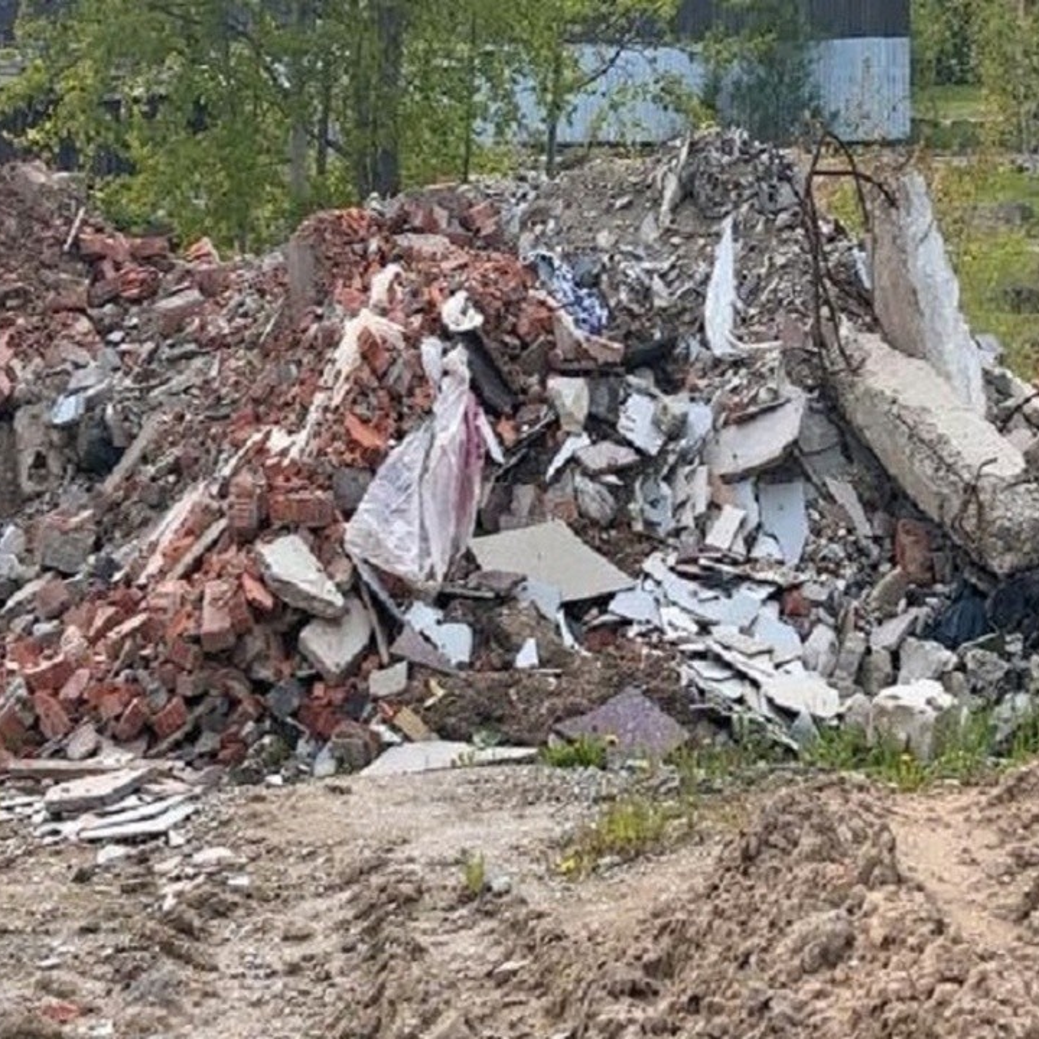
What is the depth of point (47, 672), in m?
9.836
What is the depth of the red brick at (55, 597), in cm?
1117.2
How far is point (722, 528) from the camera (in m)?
10.617
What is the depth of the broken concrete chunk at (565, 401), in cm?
1093.8
